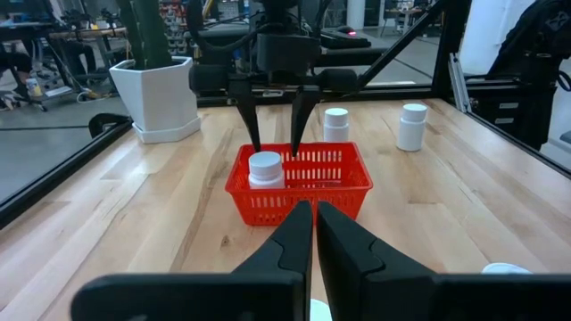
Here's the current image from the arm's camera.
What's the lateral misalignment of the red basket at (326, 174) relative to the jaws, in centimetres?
Right by 4.1 centimetres.

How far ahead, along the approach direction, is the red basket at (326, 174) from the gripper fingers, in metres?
0.275 metres.

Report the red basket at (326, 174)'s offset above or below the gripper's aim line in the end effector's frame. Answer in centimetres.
Down by 9.5 centimetres.

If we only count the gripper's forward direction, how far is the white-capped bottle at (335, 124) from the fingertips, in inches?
13.8 inches.

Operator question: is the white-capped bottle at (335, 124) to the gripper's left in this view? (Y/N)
N.

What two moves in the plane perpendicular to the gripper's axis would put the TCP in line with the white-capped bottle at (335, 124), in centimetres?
Right by 6.3 centimetres, down by 4.2 centimetres.

